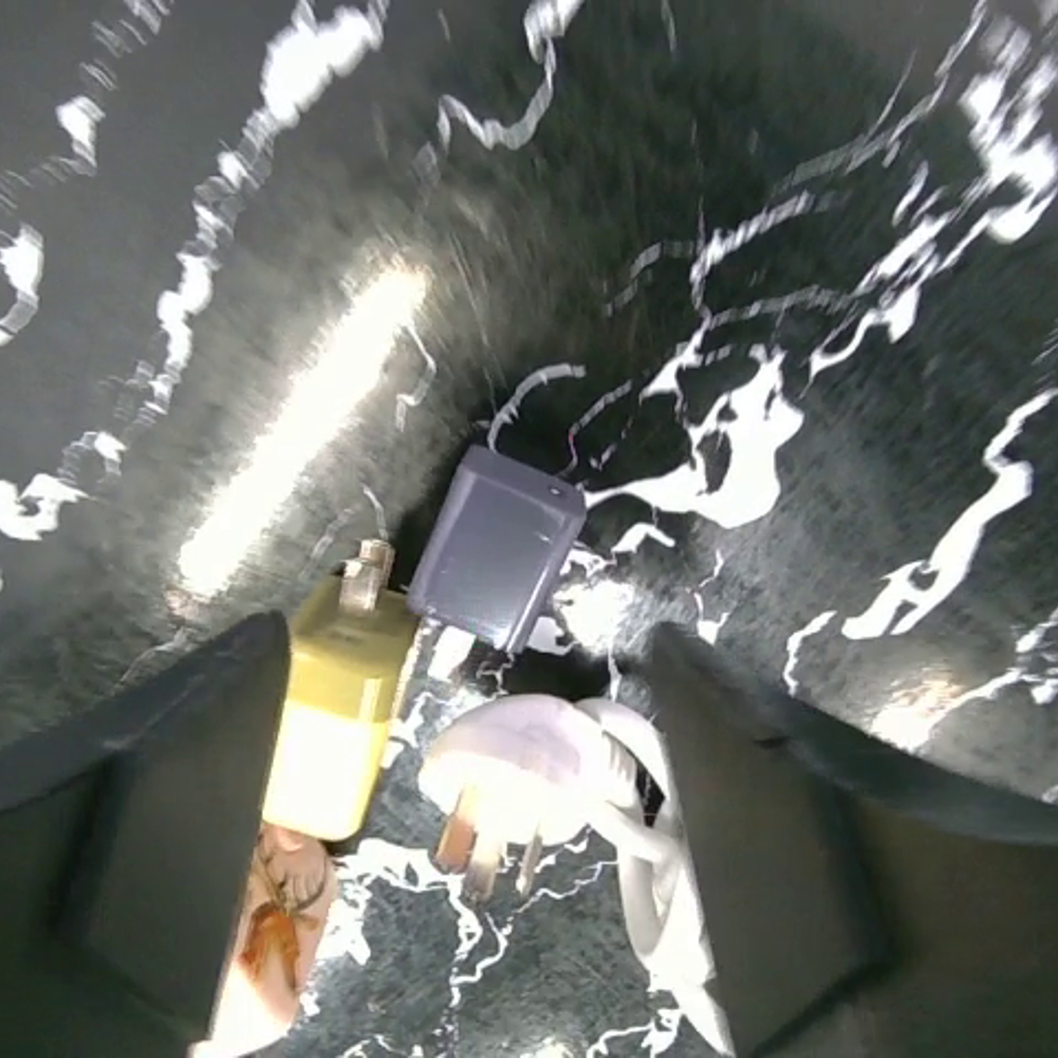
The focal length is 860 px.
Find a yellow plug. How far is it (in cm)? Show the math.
Position in the image: (351, 633)
Edge pixels: (312, 834), (371, 540)
Size in pixels = sqrt((371 - 312)^2 + (834 - 540)^2) = 300 px
True size ≈ 6.6 cm
Distance from the camera = focal length * true size / size in pixels = 860 * 6.6 / 300 = 18.9 cm
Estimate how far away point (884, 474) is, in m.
0.192
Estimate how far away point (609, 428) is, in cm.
19.5
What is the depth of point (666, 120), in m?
0.177
